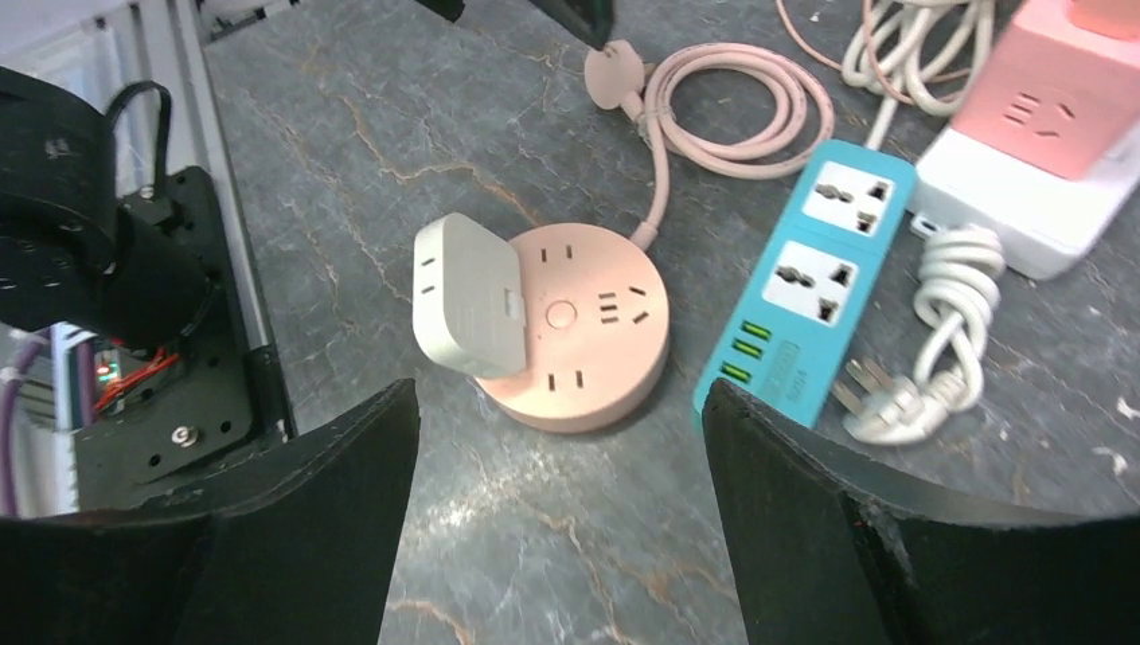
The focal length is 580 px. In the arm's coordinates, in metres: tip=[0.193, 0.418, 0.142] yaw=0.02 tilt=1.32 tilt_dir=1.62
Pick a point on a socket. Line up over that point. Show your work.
Socket: pixel (777, 352)
Spot straight below the gripper: (600, 478)
Error right in the image ≈ 0.080 m
Error up in the image ≈ 0.045 m
Image right, in the arm's axes = (cos(yaw), sin(yaw)) = (cos(0.02), sin(0.02)) = (1.000, 0.020)
Image up, in the arm's axes = (-sin(yaw), cos(yaw)) = (-0.020, 1.000)
Move = error right * image right + error up * image up = 0.080 * (1.000, 0.020) + 0.045 * (-0.020, 1.000) = (0.079, 0.047) m
Target = tip + move = (0.193, 0.418) + (0.079, 0.047) = (0.272, 0.465) m
Length of the move = sqrt(0.079^2 + 0.047^2) = 0.092 m
Already lined up (within 0.02 m)? 0.092 >= 0.02, so no
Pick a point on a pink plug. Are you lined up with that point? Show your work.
Pink plug: pixel (1050, 110)
Spot straight below the gripper: (600, 478)
Error right in the image ≈ 0.198 m
Error up in the image ≈ 0.134 m
Image right, in the arm's axes = (cos(yaw), sin(yaw)) = (cos(0.02), sin(0.02)) = (1.000, 0.020)
Image up, in the arm's axes = (-sin(yaw), cos(yaw)) = (-0.020, 1.000)
Move = error right * image right + error up * image up = 0.198 * (1.000, 0.020) + 0.134 * (-0.020, 1.000) = (0.195, 0.138) m
Target = tip + move = (0.193, 0.418) + (0.195, 0.138) = (0.388, 0.556) m
Length of the move = sqrt(0.195^2 + 0.138^2) = 0.239 m
Lined up (within 0.02 m)? 0.239 >= 0.02, so no
